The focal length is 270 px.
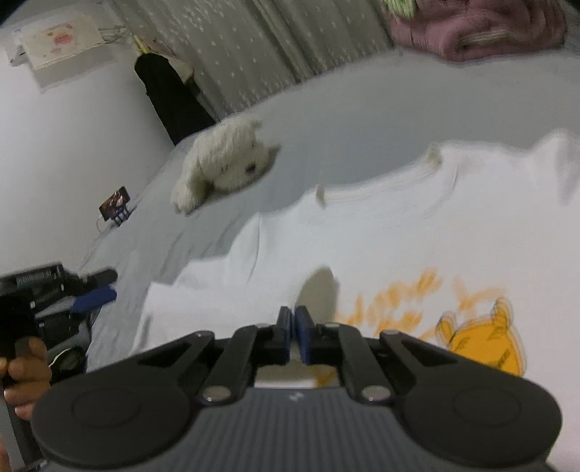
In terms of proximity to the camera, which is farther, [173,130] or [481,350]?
[173,130]

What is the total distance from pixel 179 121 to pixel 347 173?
248.3 cm

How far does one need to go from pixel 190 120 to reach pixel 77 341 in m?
2.467

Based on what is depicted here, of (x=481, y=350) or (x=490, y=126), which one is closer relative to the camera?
(x=481, y=350)

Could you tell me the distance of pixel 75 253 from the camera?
4.276 feet

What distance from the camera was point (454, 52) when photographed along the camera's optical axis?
47.2 centimetres

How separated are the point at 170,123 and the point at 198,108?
0.319 meters

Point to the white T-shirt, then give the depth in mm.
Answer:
(416, 232), 205 mm

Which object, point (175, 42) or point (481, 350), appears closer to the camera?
point (481, 350)

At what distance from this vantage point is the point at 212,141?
1.428 ft

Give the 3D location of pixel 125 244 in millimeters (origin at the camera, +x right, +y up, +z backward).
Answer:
(-482, 14, -649)

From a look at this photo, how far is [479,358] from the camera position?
0.378ft

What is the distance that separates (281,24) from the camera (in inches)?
64.22

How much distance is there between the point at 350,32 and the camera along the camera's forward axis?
1646mm

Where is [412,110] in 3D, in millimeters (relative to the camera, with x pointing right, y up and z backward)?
(199, 235, -381)

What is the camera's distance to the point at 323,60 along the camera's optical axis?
184.1cm

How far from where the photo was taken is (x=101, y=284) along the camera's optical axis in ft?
0.692

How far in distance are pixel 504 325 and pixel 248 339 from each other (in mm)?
143
